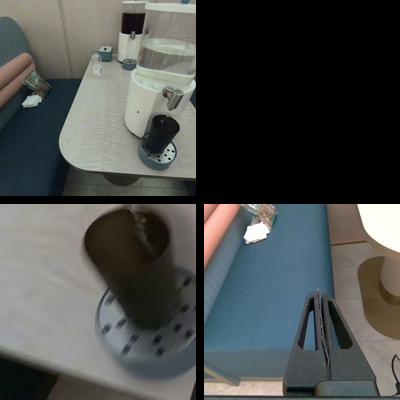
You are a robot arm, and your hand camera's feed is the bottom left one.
Between the spot at (36,307) and the spot at (73,391), the one closer to the camera is the spot at (36,307).
The distance of the spot at (36,307) from the spot at (73,391) is about 31.8 in.
The distance between the lens and the spot at (164,293) is 15.5 in.
The camera is separated from the spot at (154,308) by 15.9 in.
Of the spot at (72,384) and the spot at (85,352), the camera is closer to the spot at (85,352).
The distance separating the spot at (85,352) and the spot at (82,375) is roughly 1.1 in.
The spot at (82,375) appears at a camera distance of 19.3 in.
